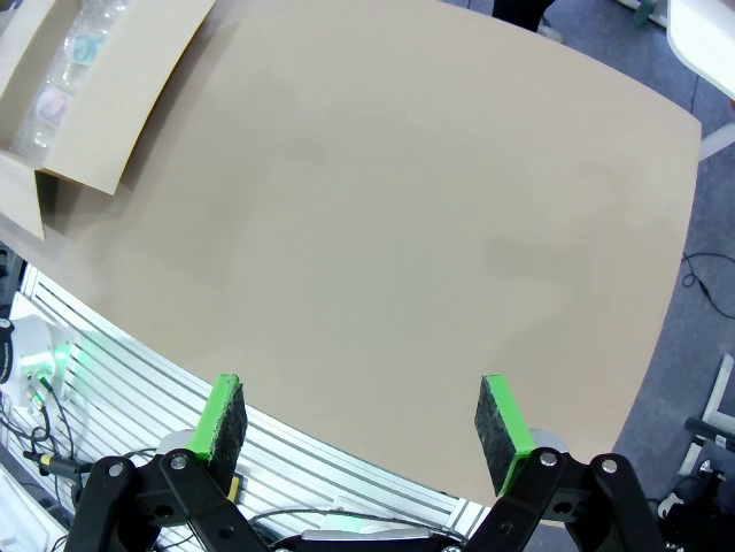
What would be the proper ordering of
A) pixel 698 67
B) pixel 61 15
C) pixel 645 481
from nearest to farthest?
1. pixel 698 67
2. pixel 61 15
3. pixel 645 481

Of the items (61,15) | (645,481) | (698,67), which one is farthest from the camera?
(645,481)

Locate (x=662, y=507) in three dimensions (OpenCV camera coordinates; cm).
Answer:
(111.7, 85.1, 112.9)

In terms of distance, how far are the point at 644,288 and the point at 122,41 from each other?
793 millimetres

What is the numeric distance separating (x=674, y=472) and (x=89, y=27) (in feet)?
7.203

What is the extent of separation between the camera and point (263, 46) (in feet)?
1.664

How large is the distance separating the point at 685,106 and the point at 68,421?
2.270 meters

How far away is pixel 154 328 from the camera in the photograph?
51.3cm

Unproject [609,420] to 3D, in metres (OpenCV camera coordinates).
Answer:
(0.297, 0.168, 0.434)

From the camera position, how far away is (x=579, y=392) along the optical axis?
17.38 inches

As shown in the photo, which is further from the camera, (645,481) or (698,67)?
(645,481)

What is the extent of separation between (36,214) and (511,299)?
2.223 feet

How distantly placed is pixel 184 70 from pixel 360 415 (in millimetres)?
547

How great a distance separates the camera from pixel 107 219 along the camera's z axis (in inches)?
20.99

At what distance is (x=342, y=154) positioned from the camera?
49.0 cm

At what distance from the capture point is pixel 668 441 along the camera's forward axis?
117.8cm

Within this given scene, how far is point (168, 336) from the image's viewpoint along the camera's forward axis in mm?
510

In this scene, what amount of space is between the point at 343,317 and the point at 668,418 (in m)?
1.406

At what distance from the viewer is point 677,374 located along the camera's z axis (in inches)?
46.97

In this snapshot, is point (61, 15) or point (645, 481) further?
point (645, 481)

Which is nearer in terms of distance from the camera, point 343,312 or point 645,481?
point 343,312

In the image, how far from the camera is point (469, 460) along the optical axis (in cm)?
45.4

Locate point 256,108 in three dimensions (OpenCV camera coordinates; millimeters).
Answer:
(-147, -230, 503)
